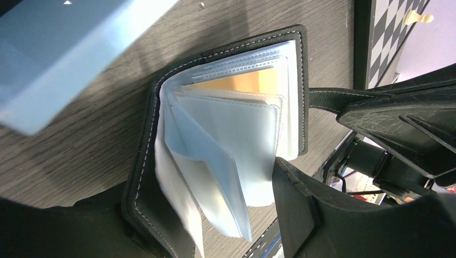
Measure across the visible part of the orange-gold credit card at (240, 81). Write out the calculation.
Real span ~ 3.9 cm
Edges: (207, 81), (277, 81)
Span in pixels = 277 - 207 = 70 px
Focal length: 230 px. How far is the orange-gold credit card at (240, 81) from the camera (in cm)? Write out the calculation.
Distance from the camera = focal length * real span / span in pixels = 230 * 3.9 / 70 = 12.8 cm
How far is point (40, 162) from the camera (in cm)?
9.7
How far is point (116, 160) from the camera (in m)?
0.123
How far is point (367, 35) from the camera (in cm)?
27.3
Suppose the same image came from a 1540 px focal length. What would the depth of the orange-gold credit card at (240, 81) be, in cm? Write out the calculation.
Distance from the camera = focal length * real span / span in pixels = 1540 * 3.9 / 70 = 85.8 cm
